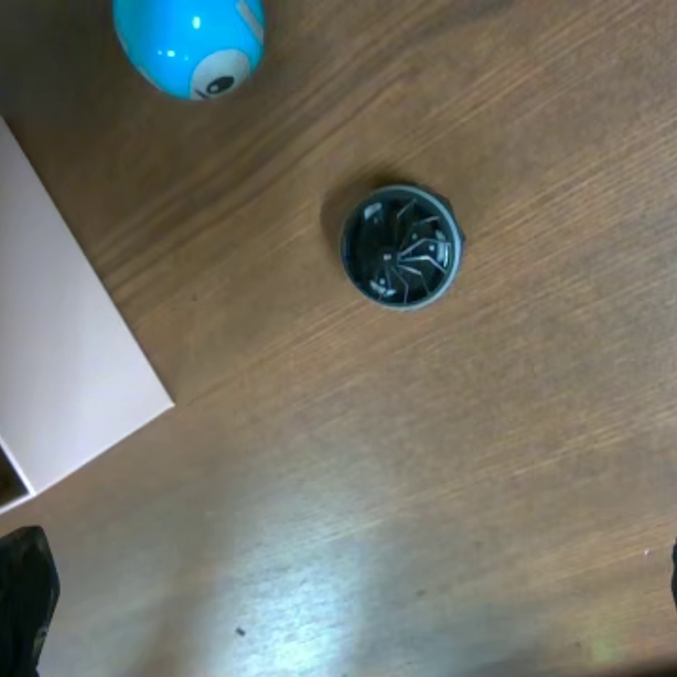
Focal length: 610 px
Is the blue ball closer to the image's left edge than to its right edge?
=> yes
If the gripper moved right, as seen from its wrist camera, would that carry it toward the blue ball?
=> no
